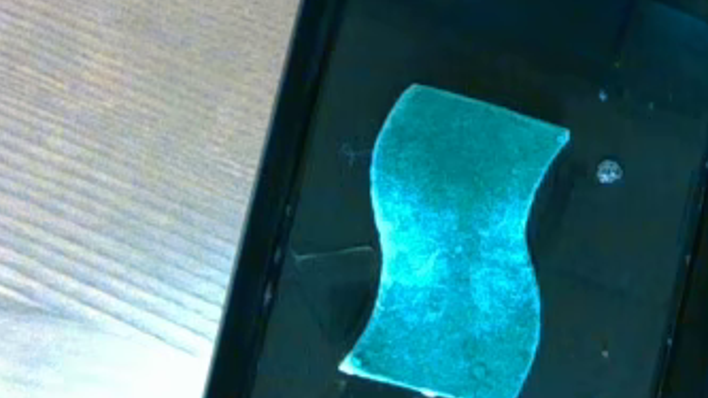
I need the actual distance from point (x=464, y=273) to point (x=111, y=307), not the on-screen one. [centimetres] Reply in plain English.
Straight-line distance, point (x=464, y=273) to point (x=111, y=307): 14.5 centimetres.
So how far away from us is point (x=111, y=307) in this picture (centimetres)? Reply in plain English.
From the lens, point (x=111, y=307) is about 30.0 centimetres away.
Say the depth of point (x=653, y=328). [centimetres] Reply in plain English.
Point (x=653, y=328) lies at roughly 28.0 centimetres from the camera.
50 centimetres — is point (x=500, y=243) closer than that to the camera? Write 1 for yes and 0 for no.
1
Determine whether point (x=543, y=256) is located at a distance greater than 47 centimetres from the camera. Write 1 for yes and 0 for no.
0
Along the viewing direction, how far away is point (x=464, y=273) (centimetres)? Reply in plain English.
Point (x=464, y=273) has a depth from the camera of 28.7 centimetres.
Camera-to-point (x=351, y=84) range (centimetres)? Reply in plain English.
The camera is separated from point (x=351, y=84) by 29.5 centimetres.
